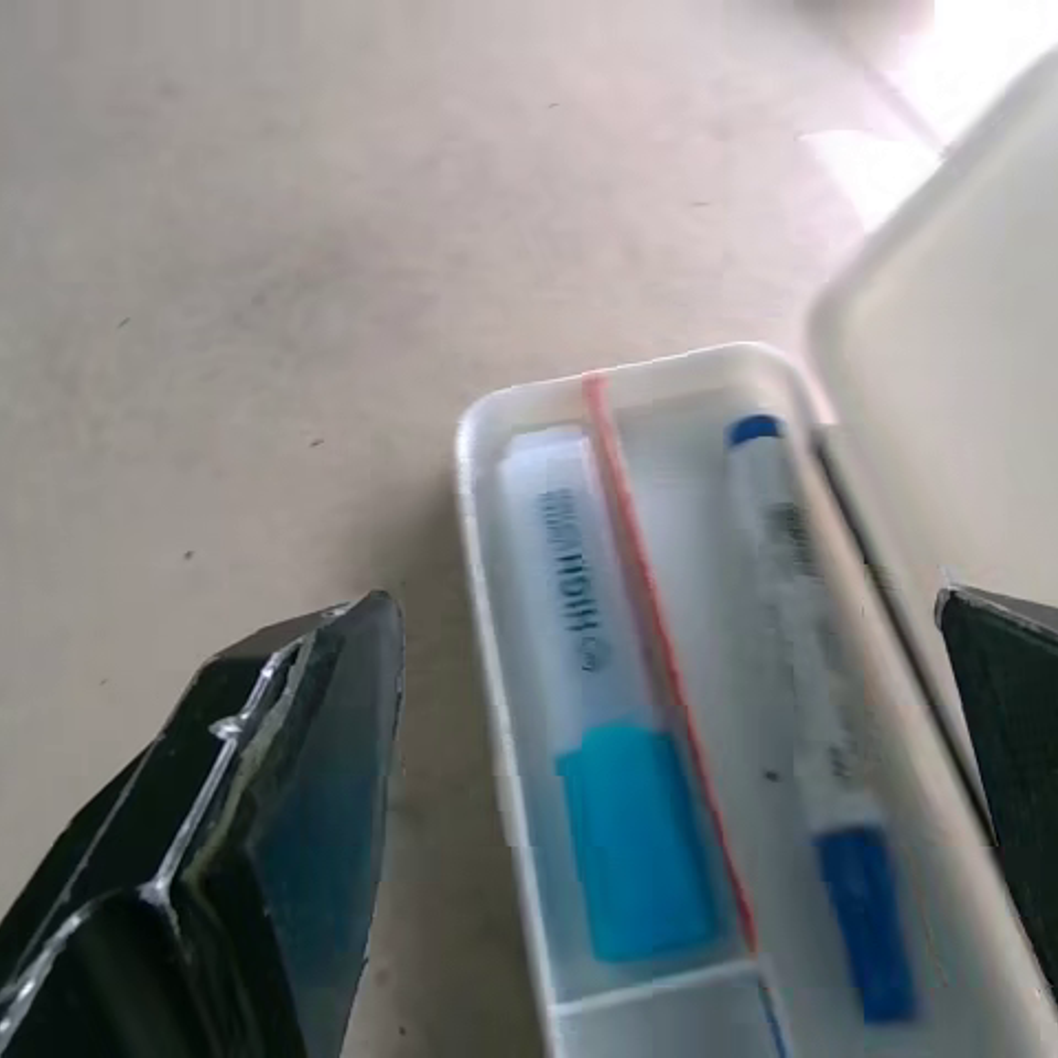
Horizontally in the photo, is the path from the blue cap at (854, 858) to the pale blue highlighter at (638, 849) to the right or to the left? left
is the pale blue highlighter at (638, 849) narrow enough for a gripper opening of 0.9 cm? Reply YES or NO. NO
